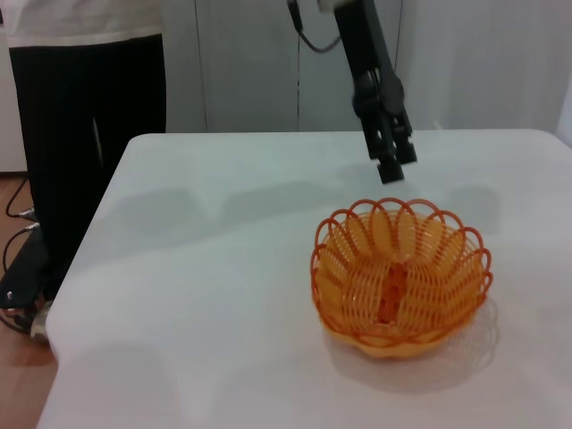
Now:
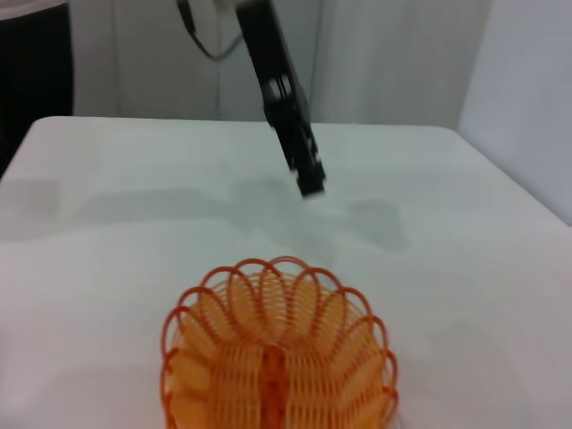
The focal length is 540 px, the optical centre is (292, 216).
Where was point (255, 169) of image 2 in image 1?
[339, 180]
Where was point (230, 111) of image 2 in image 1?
[310, 114]
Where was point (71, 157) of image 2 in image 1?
[166, 173]
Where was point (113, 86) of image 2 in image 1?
[199, 94]
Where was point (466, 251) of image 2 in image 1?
[568, 266]
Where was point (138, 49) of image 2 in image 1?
[221, 58]
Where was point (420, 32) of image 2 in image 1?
[510, 28]
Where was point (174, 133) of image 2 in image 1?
[260, 145]
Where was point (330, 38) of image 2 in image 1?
[412, 36]
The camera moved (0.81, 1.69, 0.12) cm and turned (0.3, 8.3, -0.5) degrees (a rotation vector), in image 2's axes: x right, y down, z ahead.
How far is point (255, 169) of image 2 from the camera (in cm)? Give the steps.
Same point in image 1: (339, 180)
Lens distortion: small
Without the rotation = (339, 180) rotated by (-0.3, -8.3, 0.5) degrees = (261, 183)
Disparity in y = 183 - 169 = 14 px
Pixels from centre = 183 - 216 = -33 px
Depth = (focal length * move down - pixels from centre * move ahead) / disparity = (540 * 1.69 - (-33) * 0.12) / 14 = (912.6 - (-3.96)) / 14 = 916.56 / 14 = 65.5 cm
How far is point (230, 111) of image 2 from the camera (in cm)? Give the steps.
Same point in image 1: (310, 114)
Lens distortion: small
Without the rotation = (310, 114) rotated by (-0.3, -8.3, 0.5) degrees = (232, 116)
Disparity in y = 116 - 111 = 5 px, too small to triangulate
Estimated depth: about 186.6 cm
